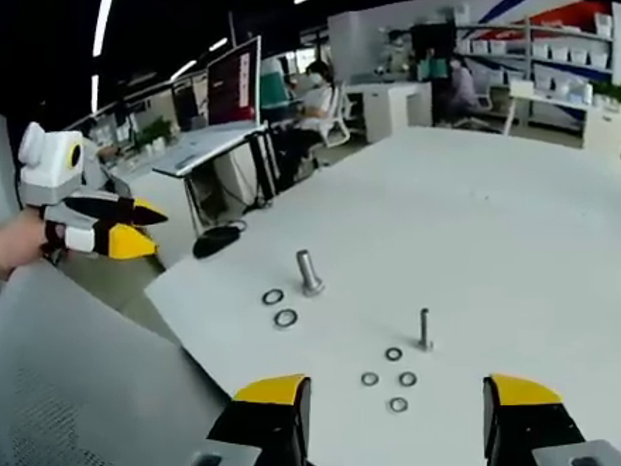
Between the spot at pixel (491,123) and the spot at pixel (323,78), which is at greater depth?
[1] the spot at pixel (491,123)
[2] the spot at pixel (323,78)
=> 1
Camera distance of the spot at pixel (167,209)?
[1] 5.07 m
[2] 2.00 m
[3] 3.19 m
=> 2
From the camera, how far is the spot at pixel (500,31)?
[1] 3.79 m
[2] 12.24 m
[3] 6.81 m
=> 1
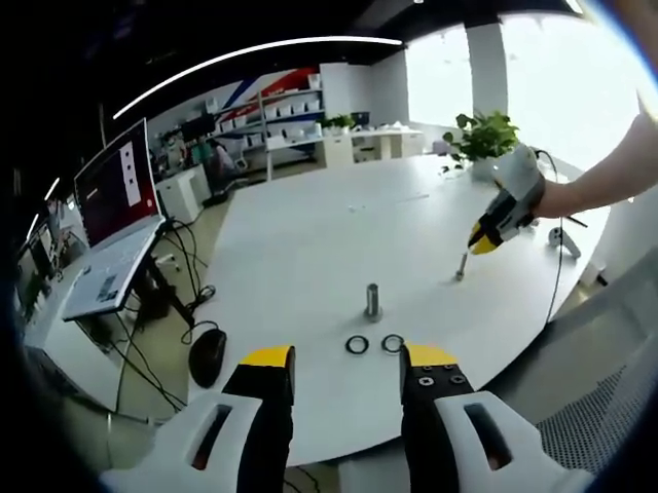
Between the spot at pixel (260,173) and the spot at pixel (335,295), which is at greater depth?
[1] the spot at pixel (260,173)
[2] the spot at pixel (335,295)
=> 1
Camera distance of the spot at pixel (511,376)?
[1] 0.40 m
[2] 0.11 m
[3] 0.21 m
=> 3
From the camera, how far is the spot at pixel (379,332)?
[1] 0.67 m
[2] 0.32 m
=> 2
